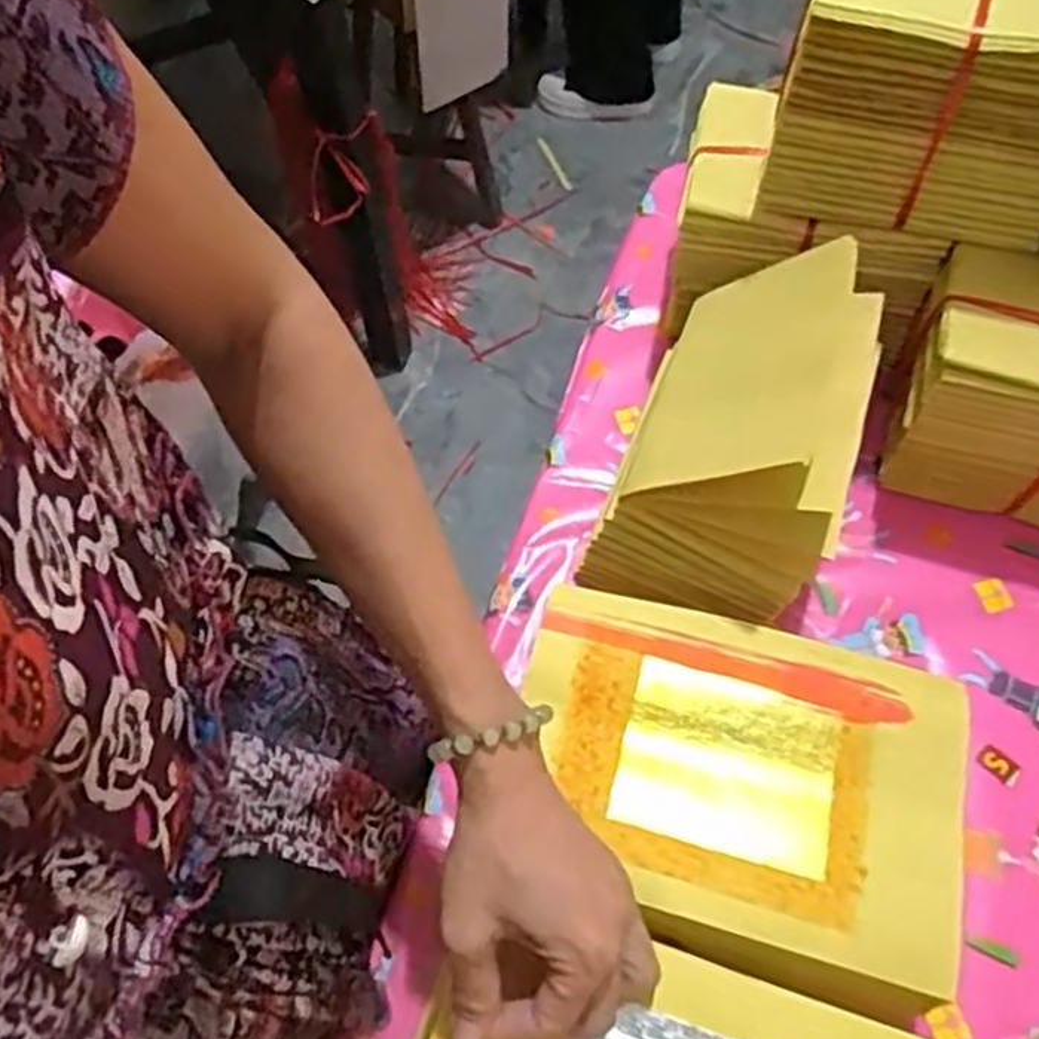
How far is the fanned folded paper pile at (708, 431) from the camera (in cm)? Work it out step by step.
Edges: (845, 237), (693, 610)
Actual size ~ 23.8 cm
Size in the image = sqrt((845 - 693)**2 + (610 - 237)**2) = 403 px
Focal length ~ 960 px
Distance = focal length * actual size / size in the image = 960 * 23.8 / 403 = 56.7 cm
